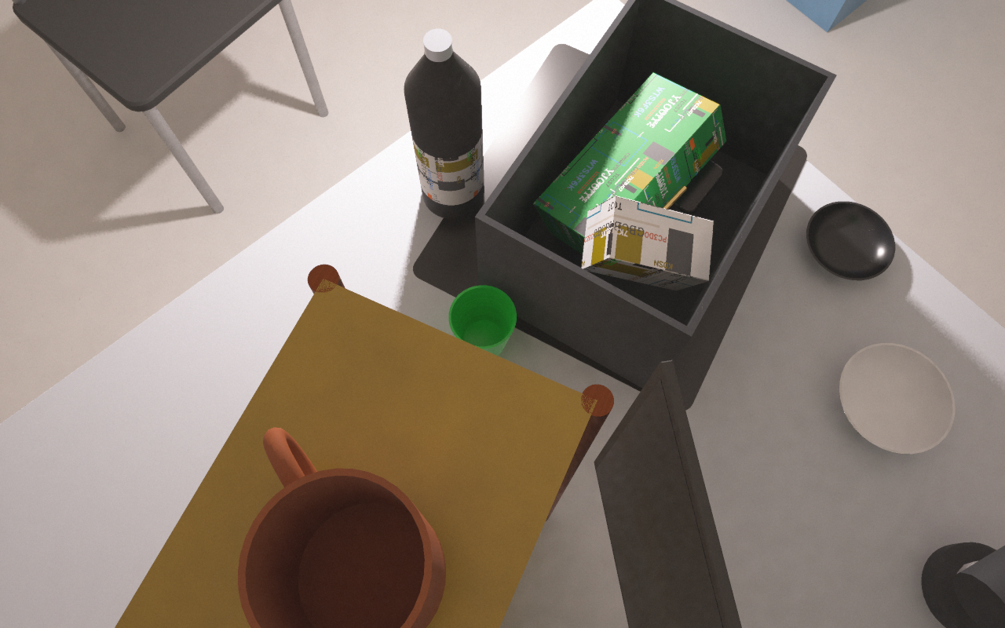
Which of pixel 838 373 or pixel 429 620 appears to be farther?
pixel 838 373

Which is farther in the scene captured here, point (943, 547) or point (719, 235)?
point (719, 235)

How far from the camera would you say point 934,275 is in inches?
41.35

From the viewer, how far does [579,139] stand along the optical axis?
1.06m

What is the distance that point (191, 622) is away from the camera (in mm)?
379

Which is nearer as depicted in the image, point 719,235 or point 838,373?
point 838,373

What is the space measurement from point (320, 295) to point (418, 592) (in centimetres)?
17.2

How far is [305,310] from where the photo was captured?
439 millimetres

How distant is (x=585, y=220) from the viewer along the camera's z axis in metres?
0.89

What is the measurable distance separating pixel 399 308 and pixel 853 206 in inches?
25.23

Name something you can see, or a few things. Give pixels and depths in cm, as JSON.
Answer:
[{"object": "mug", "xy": [338, 550], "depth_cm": 38.8}, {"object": "box", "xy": [647, 244], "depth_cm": 81.9}]

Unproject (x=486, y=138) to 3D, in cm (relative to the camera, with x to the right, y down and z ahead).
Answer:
(-2.4, -25.6, 112.4)

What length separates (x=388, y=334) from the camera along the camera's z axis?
43.4cm

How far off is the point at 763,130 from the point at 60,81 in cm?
192.5

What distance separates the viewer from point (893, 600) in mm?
901

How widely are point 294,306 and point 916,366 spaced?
81.2 centimetres

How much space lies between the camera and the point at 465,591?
1.264ft

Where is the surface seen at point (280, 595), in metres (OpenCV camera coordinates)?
(-0.100, 0.127, 0.346)
